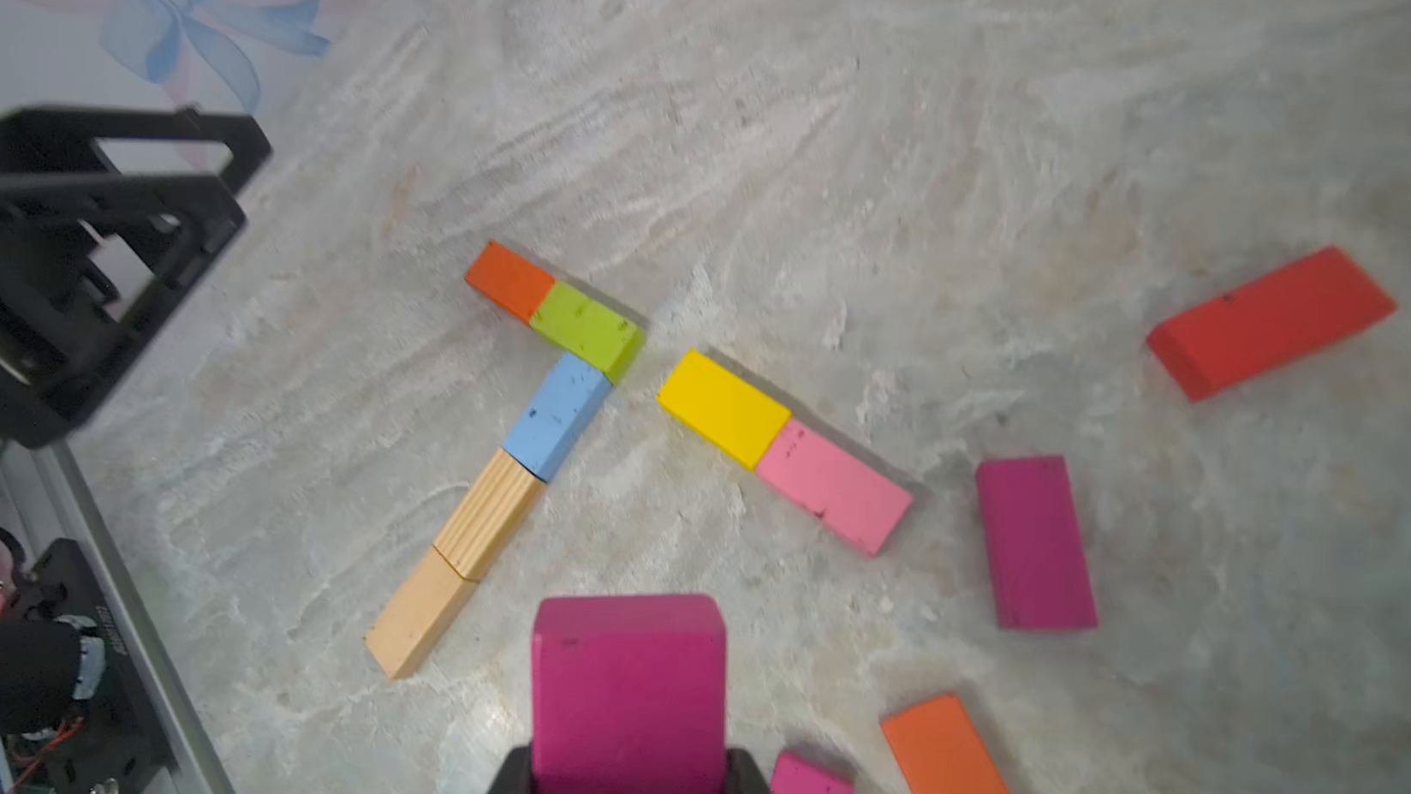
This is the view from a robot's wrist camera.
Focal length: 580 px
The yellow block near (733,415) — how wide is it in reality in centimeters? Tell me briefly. It's about 3.1 cm across.
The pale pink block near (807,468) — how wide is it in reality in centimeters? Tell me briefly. It's about 2.9 cm across.
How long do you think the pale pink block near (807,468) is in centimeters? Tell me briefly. Maybe 6.0 cm.
